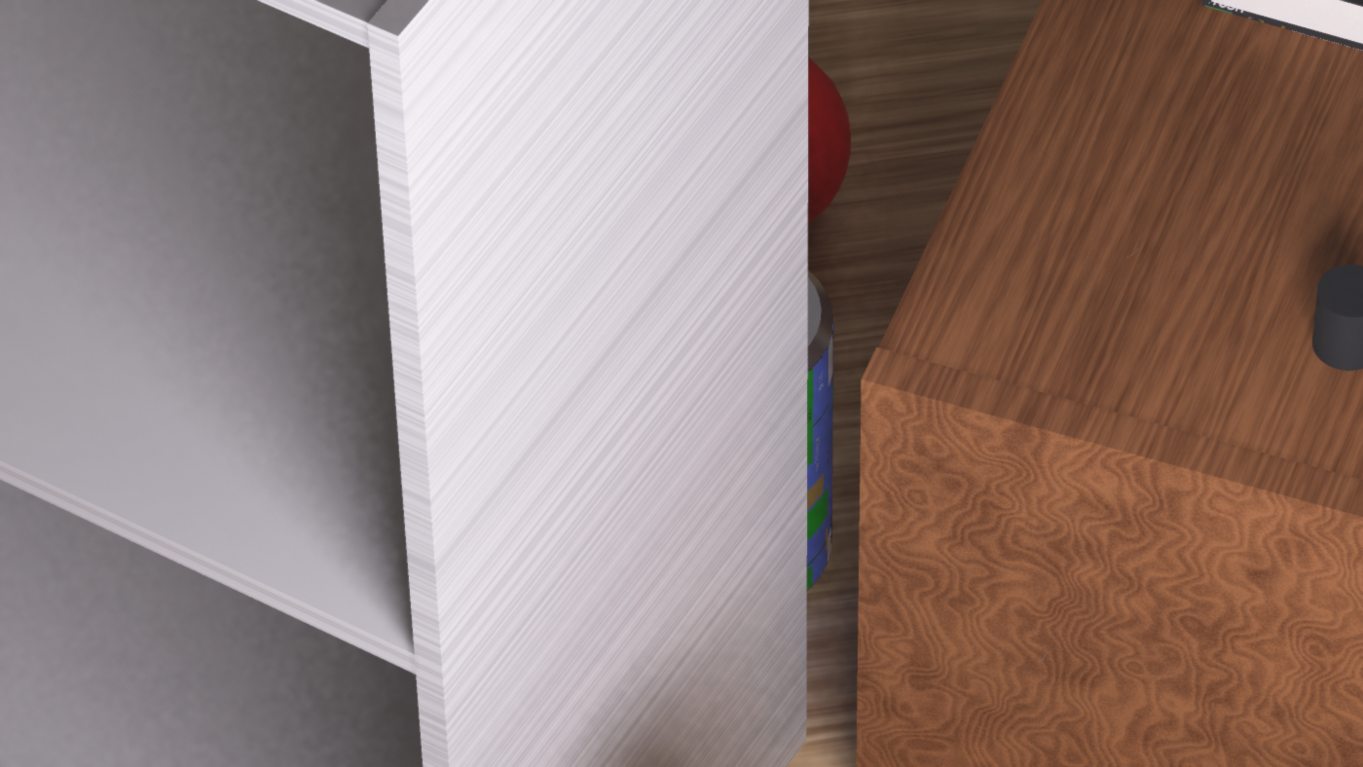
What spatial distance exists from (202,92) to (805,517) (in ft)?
0.79

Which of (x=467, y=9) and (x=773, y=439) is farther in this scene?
(x=773, y=439)

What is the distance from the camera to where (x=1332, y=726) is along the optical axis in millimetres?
1907

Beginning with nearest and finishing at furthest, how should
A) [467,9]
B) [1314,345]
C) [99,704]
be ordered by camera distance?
1. [467,9]
2. [1314,345]
3. [99,704]

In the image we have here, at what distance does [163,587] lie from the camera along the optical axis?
6.853ft

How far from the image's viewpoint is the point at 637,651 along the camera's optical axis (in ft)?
6.15

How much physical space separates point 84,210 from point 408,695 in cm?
26.9

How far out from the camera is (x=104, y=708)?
6.744 feet

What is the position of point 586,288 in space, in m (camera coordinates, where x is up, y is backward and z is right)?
(0.026, -1.724, -0.026)

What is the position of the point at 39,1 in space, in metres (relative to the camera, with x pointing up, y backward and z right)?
(0.118, -1.914, -0.199)

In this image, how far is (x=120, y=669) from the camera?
2066 millimetres

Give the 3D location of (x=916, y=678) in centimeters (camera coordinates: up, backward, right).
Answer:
(-9.4, -196.6, 7.5)

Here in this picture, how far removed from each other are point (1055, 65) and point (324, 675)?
12.92 inches

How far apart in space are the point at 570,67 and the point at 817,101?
0.52 meters

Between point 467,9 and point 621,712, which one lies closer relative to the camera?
point 467,9

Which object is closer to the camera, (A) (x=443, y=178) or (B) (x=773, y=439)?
(A) (x=443, y=178)

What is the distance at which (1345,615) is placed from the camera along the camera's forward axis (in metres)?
1.86

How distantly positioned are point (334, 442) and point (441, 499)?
111mm

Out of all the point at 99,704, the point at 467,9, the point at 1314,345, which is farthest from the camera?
the point at 99,704

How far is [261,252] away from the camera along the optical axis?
1844 millimetres

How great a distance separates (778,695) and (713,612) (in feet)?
0.31

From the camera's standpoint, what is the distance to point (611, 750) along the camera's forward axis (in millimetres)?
1891

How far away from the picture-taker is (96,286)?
183.6 cm
